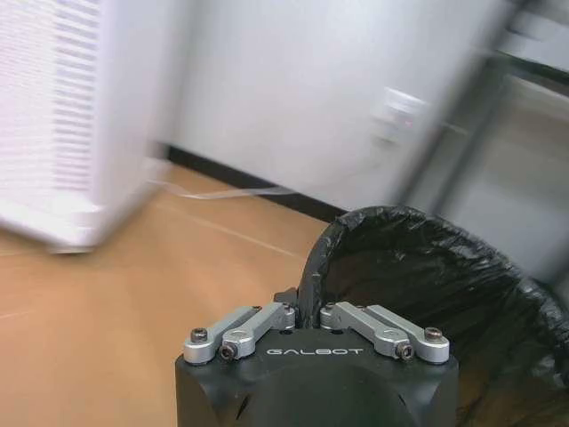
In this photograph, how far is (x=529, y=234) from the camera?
1.04 m

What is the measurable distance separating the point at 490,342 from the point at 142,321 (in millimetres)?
531

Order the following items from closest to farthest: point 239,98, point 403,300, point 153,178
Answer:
point 403,300, point 153,178, point 239,98

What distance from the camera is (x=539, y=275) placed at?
1100 millimetres

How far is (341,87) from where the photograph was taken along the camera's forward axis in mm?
916

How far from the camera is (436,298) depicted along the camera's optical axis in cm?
28.5

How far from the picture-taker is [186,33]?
895mm

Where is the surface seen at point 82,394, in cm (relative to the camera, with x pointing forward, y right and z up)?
(47.8, -27.8, -24.0)

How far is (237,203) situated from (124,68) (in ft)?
1.73

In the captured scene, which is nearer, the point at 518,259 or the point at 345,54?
the point at 345,54

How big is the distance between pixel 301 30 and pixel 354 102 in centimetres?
22.2

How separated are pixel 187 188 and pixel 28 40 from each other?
580mm

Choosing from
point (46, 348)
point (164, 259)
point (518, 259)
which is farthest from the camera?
point (518, 259)

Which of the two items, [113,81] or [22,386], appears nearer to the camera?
[22,386]

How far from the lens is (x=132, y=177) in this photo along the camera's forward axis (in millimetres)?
740

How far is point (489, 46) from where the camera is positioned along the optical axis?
27.49 inches

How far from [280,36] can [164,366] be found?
0.79 metres

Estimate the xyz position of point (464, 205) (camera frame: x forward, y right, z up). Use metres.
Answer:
(1.026, 0.526, 0.040)

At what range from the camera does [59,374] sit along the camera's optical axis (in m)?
0.49

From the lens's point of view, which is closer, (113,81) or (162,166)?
(113,81)

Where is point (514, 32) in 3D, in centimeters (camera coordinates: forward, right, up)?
(69.0, 45.5, 37.2)

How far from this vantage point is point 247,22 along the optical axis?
872 millimetres

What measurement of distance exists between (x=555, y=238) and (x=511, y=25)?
2.199 ft
